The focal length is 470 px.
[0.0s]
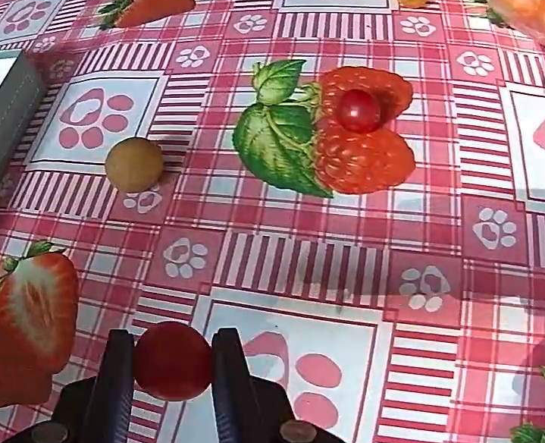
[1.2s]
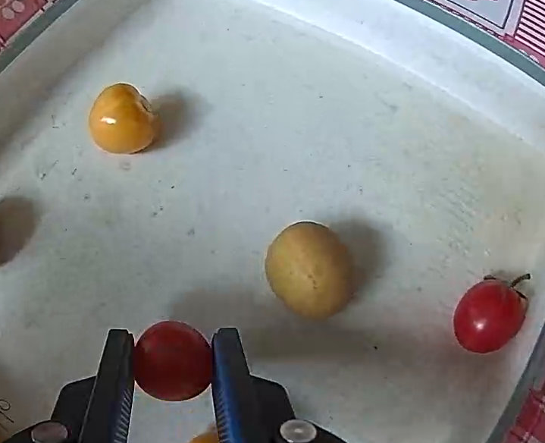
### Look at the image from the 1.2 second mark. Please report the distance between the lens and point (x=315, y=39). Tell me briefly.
I'd say 193 millimetres.

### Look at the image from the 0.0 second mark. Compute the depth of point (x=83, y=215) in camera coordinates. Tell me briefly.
Close to 212 millimetres.

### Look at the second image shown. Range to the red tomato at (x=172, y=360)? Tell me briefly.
It's about 113 millimetres away.

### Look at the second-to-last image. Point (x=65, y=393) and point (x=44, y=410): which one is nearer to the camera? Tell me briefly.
Should be point (x=65, y=393).

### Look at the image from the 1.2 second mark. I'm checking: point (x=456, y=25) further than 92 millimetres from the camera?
Yes

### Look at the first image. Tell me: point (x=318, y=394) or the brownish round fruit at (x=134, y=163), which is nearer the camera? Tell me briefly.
Point (x=318, y=394) is closest.

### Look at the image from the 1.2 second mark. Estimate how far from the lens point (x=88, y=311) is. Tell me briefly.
It's 144 millimetres away.

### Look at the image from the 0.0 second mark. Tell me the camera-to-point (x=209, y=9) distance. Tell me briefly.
276 millimetres.

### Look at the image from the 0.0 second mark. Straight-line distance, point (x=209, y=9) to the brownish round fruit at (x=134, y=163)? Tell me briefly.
roughly 138 millimetres

